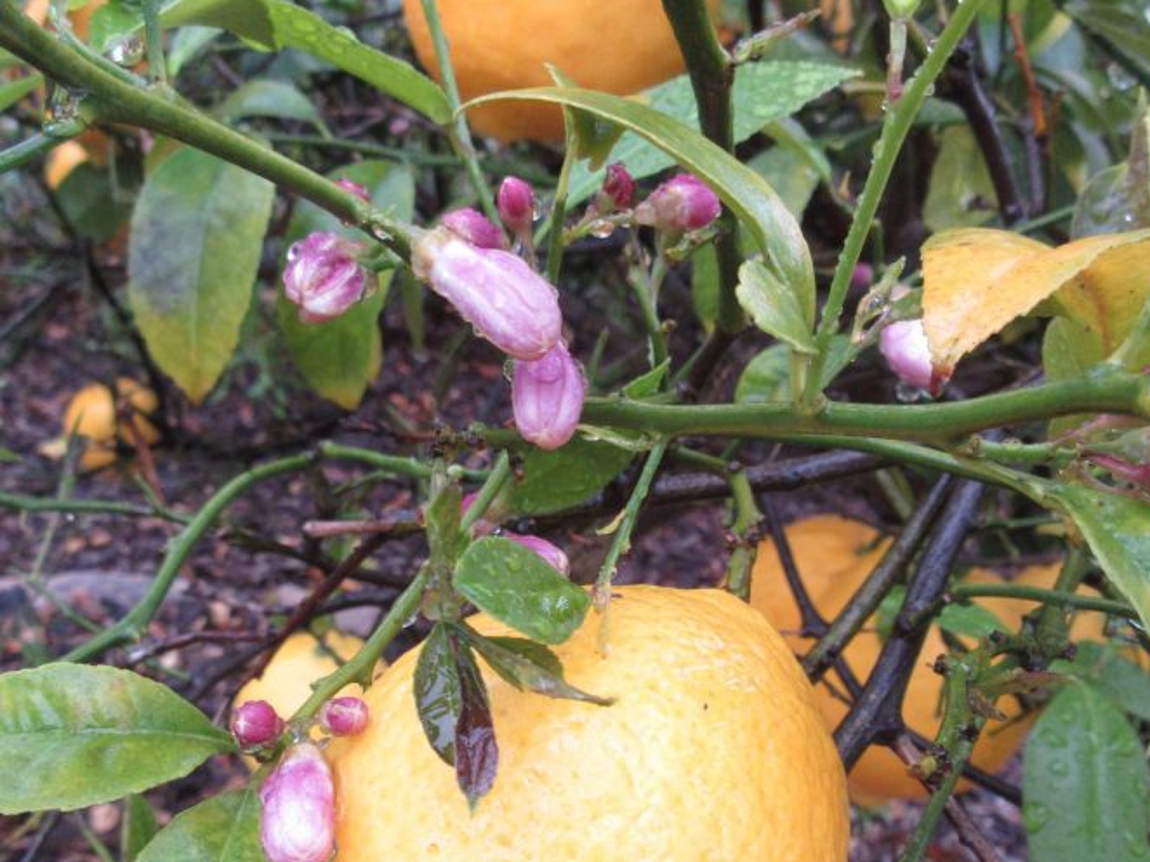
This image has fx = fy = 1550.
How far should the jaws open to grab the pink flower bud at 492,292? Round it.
1 cm or so.
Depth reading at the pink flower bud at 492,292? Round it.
Depth: 19 cm.
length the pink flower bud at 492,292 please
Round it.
It's about 2 cm long.
